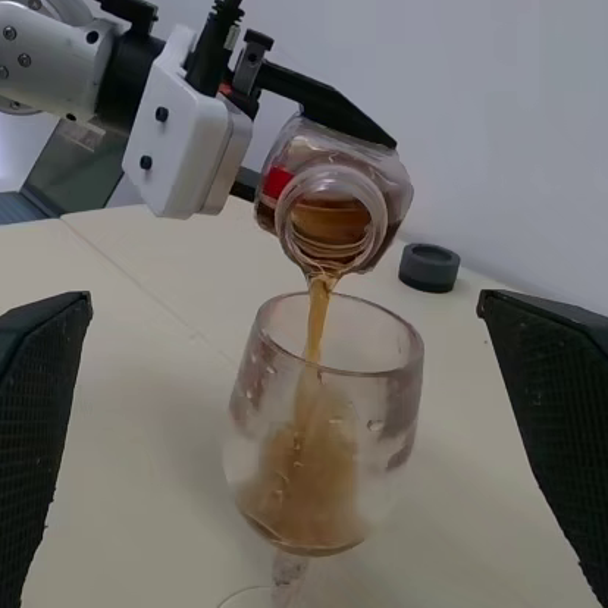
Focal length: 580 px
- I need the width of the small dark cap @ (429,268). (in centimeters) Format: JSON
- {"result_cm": 6.0}
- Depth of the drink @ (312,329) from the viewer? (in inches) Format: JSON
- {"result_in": 9.6}
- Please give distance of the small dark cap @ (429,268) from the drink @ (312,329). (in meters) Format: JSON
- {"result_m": 0.412}
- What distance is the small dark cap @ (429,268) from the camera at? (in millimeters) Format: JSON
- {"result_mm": 614}
